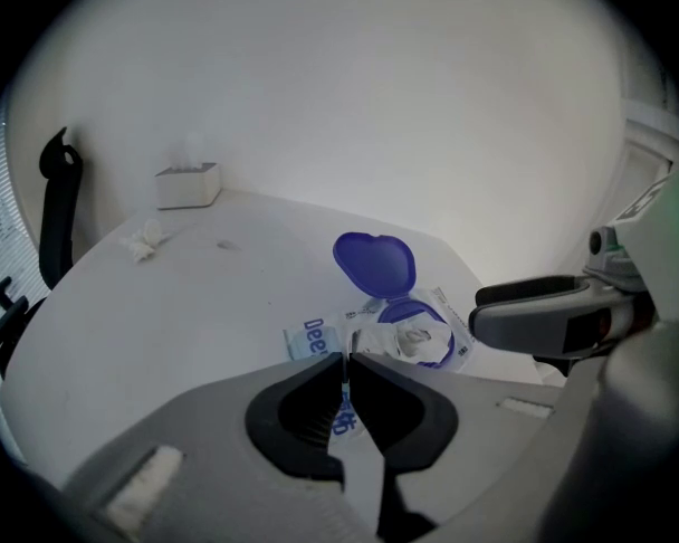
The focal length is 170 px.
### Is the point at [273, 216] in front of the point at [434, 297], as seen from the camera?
no

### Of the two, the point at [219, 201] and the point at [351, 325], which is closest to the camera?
The point at [351, 325] is in front.

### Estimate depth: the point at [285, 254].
23.3 cm or so.

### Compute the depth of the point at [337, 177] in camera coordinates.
Estimated at 36.5 cm.

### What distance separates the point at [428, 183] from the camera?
It's roughly 37.2 cm from the lens.

